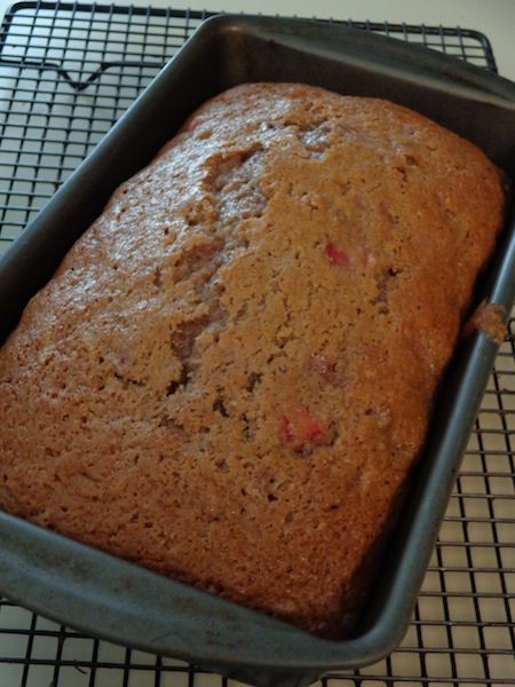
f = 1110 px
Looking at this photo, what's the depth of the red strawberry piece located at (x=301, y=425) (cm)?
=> approximately 31.6cm
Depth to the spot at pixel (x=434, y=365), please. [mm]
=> approximately 341mm
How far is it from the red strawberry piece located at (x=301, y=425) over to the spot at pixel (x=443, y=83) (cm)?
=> approximately 15.2cm
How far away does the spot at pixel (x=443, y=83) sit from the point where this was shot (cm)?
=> approximately 39.8cm
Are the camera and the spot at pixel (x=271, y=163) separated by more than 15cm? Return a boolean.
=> true
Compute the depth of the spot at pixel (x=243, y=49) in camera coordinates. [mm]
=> approximately 408mm
